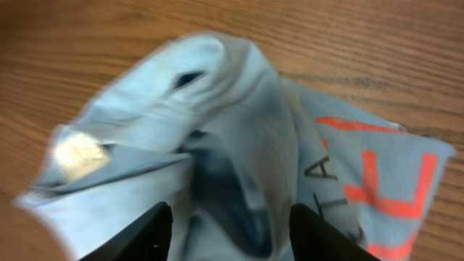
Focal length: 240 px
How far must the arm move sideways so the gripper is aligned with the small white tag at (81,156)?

Probably 0.090 m to the left.

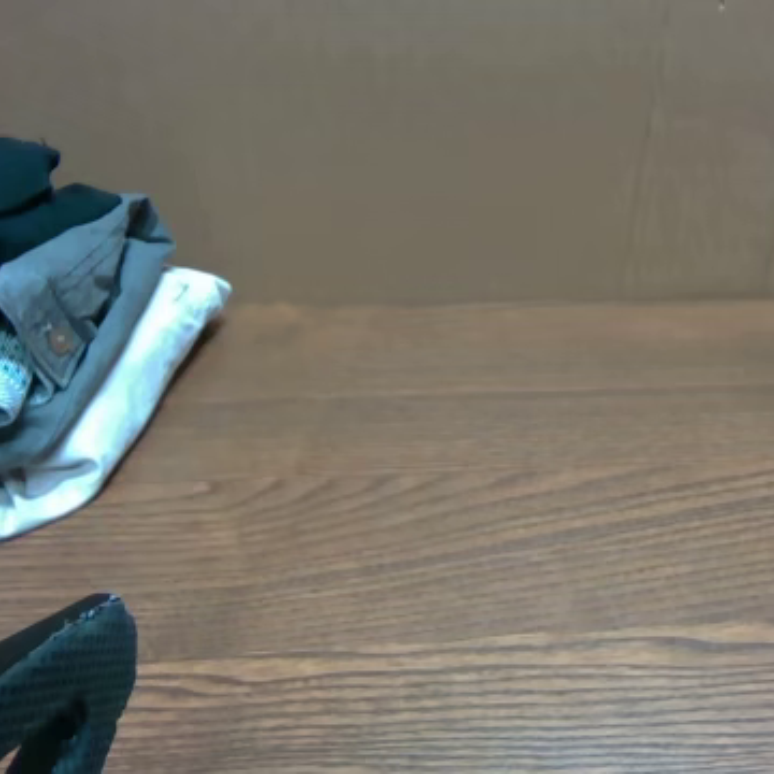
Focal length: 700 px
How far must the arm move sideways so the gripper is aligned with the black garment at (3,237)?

Probably 0.249 m to the left.

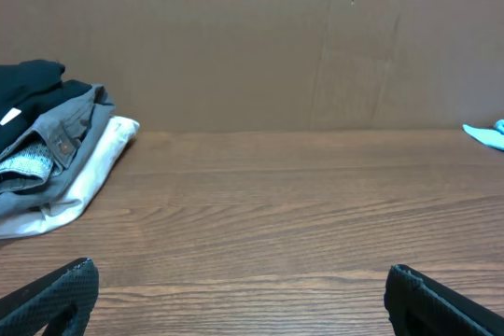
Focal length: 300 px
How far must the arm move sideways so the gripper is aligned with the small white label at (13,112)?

Probably 0.261 m to the left.

